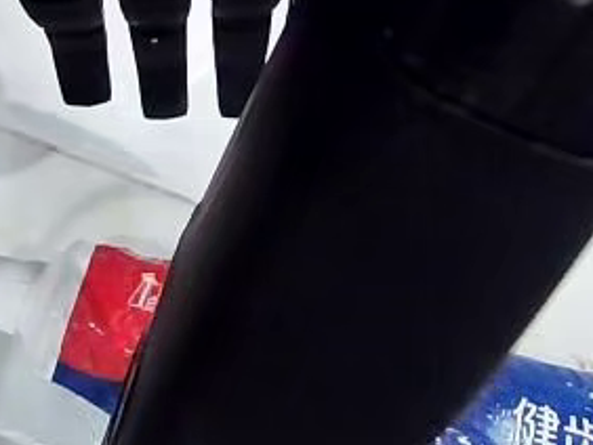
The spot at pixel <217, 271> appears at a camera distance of 61 mm.
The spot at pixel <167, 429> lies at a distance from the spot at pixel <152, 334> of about 10 mm.
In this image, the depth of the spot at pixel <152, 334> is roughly 73 mm.
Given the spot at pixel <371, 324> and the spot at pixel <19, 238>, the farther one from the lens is the spot at pixel <19, 238>.
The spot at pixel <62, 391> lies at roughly 165 mm from the camera.
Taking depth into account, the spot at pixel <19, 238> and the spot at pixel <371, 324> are 153 mm apart.
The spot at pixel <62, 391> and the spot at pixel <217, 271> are 124 mm apart.
